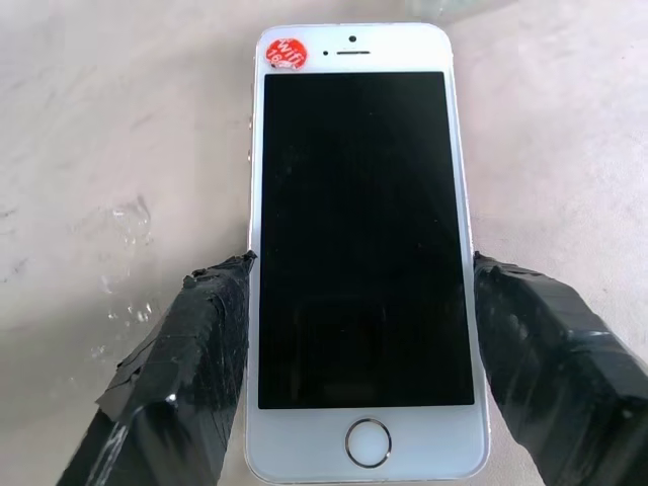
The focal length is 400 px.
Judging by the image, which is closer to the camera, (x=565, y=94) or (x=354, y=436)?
(x=354, y=436)

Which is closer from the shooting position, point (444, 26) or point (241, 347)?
point (241, 347)

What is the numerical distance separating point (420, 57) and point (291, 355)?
0.294 feet

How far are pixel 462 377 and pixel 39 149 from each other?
0.430 ft

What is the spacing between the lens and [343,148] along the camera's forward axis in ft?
0.35

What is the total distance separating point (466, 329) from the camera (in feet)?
0.31

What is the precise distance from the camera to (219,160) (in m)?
0.11

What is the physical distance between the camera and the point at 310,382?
93mm

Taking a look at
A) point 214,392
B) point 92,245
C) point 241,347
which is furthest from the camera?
point 92,245

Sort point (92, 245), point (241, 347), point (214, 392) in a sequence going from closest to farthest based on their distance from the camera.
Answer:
point (214, 392)
point (241, 347)
point (92, 245)

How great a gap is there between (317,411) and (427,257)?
0.04 metres

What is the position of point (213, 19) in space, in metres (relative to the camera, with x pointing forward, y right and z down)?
(0.126, -0.034, -0.071)

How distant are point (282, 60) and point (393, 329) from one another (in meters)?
0.08

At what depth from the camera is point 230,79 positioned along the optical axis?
0.12 m

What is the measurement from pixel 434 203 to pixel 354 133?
2.8 cm

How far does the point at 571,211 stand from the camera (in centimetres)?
10.7

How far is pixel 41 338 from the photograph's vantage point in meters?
0.10

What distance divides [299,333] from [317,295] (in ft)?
0.03

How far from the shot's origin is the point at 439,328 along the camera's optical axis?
95 millimetres

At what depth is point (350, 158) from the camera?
0.11 metres

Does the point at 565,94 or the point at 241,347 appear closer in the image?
the point at 241,347

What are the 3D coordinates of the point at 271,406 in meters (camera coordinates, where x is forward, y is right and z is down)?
(0.092, -0.011, 0.038)

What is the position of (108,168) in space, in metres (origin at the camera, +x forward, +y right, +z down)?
(0.115, -0.061, -0.021)
